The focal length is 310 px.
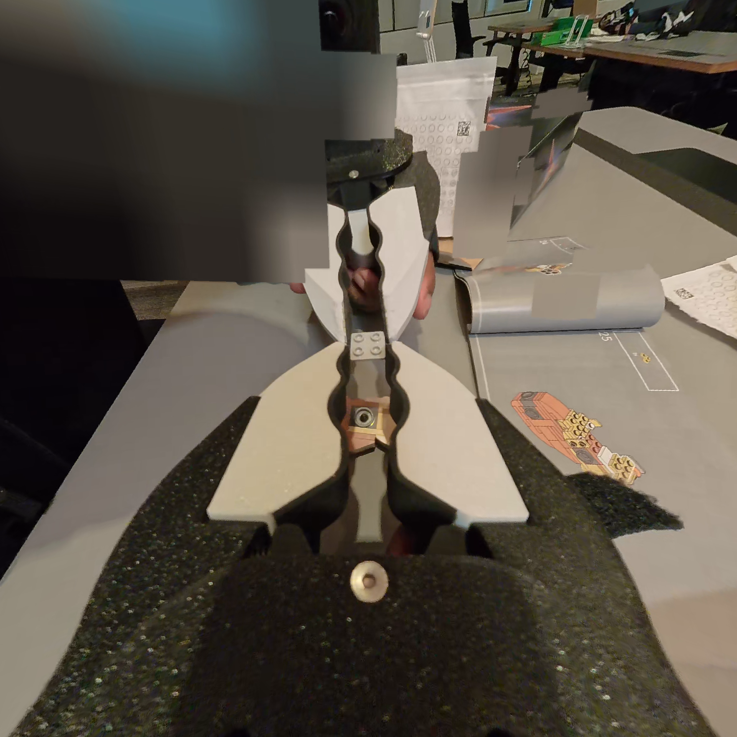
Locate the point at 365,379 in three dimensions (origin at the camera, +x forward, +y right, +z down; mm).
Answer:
(233, -2, 9)

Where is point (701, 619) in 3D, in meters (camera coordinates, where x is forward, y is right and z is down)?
(0.127, 0.137, 0.104)

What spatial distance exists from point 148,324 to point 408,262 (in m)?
0.445

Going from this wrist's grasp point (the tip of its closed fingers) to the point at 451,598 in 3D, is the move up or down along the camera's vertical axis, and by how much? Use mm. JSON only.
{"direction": "down", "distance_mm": 45}

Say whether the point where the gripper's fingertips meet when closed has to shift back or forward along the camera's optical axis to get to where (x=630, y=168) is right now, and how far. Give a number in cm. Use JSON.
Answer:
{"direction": "forward", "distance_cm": 28.7}

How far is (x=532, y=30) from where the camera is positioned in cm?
300.2

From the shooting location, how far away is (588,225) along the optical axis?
34.4 cm

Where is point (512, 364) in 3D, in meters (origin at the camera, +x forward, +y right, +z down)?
(0.223, 0.104, -0.003)

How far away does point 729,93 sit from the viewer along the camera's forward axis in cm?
166.3

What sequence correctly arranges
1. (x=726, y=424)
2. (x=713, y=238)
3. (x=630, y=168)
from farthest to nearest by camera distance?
(x=630, y=168) > (x=713, y=238) > (x=726, y=424)

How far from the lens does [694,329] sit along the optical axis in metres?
0.230

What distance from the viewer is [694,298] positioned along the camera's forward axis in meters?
0.243

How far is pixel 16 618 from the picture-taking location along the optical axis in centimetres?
15.4

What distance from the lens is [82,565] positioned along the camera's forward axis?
0.167 meters

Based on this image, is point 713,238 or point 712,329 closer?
point 712,329

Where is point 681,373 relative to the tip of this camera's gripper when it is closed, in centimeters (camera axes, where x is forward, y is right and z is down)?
(6.2, 20.8, 1.3)

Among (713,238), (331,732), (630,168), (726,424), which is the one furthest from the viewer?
(630,168)

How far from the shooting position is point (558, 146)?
374 mm

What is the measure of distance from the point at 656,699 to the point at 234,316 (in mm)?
326

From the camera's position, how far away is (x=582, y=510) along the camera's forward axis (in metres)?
0.065

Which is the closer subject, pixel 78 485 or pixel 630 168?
pixel 78 485

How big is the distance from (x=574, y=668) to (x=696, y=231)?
449 millimetres

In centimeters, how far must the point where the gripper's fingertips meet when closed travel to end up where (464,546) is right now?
9.8

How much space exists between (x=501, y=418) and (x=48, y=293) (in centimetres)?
30.2

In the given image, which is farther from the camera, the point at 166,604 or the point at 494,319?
the point at 494,319

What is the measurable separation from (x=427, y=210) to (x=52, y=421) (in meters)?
0.287

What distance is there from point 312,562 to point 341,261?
0.442 feet
